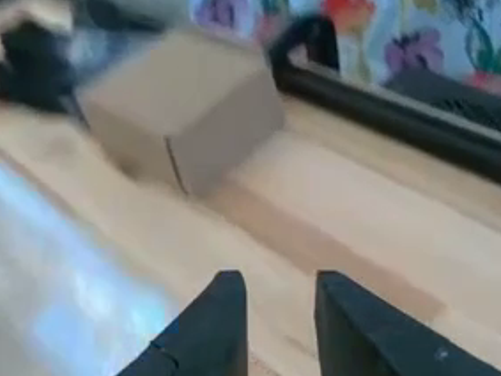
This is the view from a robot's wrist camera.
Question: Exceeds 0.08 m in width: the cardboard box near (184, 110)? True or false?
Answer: True.

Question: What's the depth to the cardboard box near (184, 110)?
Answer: Maybe 0.39 m.

